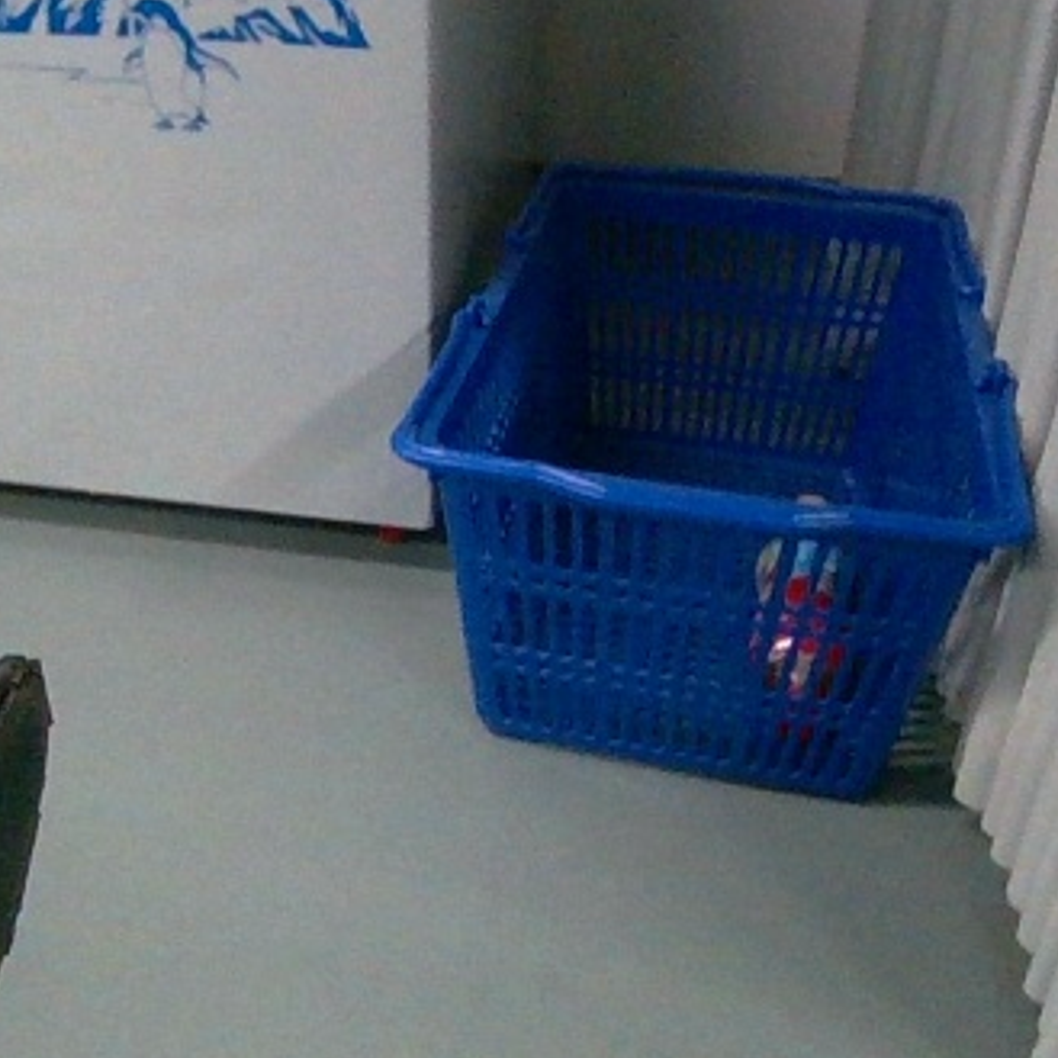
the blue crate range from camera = 105.5 centimeters
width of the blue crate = 33.3 centimeters
